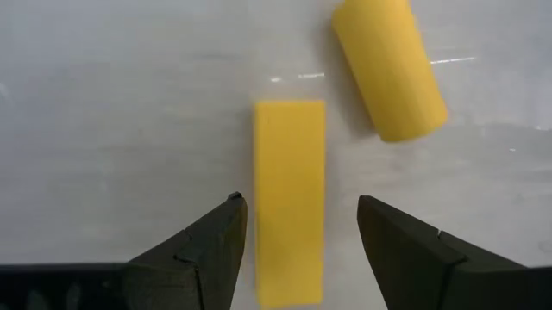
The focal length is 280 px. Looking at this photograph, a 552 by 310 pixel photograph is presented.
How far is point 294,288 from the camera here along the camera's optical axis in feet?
0.375

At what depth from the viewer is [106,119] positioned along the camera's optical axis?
11.4 centimetres

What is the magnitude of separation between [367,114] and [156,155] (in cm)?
9.9

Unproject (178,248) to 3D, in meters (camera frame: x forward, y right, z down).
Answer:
(0.064, -0.023, 0.021)

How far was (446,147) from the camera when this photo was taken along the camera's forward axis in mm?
145

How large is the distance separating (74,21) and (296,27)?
8.9cm

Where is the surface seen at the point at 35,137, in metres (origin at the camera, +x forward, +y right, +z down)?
(0.110, -0.097, -0.008)

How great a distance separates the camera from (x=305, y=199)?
0.364 feet

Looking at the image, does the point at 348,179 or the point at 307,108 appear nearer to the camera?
the point at 307,108

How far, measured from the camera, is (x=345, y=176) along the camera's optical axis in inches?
5.36

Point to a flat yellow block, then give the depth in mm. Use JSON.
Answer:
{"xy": [289, 207], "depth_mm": 110}

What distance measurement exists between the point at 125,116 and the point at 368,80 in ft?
0.330

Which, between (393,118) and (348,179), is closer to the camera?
(393,118)

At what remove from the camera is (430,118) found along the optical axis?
108 millimetres

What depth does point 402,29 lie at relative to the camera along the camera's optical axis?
103 mm

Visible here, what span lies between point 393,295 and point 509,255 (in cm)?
12.9

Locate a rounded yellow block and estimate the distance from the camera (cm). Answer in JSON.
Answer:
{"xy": [390, 67], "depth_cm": 10.4}

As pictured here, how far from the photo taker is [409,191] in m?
0.144
